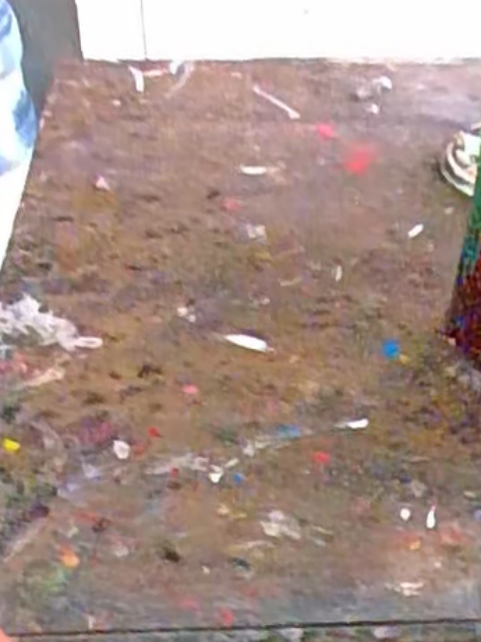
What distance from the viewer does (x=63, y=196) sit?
2.409 feet

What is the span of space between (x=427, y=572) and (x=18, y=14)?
149.5 centimetres

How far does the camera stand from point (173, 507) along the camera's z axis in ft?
1.69

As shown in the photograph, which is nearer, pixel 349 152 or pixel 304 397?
pixel 304 397

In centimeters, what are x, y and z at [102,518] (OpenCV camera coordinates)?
(-7.6, 10.9, 50.8)

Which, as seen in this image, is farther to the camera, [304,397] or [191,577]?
[304,397]

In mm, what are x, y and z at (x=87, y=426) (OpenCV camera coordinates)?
(-92, 63, 558)

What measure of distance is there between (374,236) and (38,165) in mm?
273

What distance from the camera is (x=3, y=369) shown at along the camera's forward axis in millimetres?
599

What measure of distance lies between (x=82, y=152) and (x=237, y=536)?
0.40 metres

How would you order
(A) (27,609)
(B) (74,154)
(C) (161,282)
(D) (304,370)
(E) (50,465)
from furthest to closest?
1. (B) (74,154)
2. (C) (161,282)
3. (D) (304,370)
4. (E) (50,465)
5. (A) (27,609)

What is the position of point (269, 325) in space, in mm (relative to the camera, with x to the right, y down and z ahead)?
(20, 4, 629)

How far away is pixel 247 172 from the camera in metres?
0.77

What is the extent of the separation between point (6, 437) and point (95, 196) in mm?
247

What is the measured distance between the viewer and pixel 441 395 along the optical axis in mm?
579

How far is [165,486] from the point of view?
52.5 cm

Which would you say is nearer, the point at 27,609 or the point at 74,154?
the point at 27,609

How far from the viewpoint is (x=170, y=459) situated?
54.0cm

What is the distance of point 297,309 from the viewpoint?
639 mm

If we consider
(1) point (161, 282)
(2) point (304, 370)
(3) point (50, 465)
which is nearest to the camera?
(3) point (50, 465)

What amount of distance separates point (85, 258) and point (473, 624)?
37.2 cm

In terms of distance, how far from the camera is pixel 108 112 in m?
0.83

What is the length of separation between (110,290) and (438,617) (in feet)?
1.05
